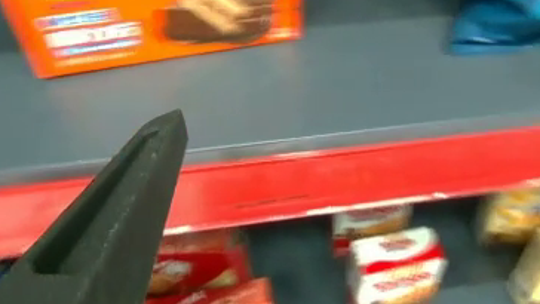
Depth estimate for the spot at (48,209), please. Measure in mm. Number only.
292
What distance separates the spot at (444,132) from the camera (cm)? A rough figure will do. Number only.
30
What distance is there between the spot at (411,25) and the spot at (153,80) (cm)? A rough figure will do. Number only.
21
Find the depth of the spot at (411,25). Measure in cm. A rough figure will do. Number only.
38
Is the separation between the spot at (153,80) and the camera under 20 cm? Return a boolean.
False
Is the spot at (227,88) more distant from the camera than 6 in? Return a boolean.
True
